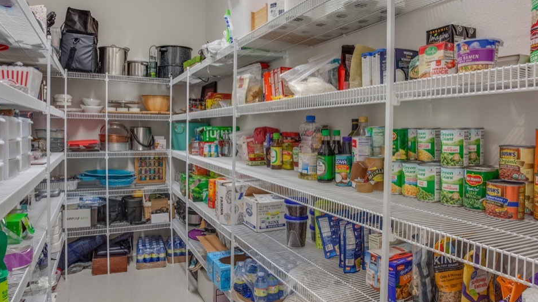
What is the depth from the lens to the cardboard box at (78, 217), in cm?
345.3
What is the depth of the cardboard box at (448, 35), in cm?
117.1
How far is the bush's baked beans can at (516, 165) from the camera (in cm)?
97.8
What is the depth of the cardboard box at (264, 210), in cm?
215.8
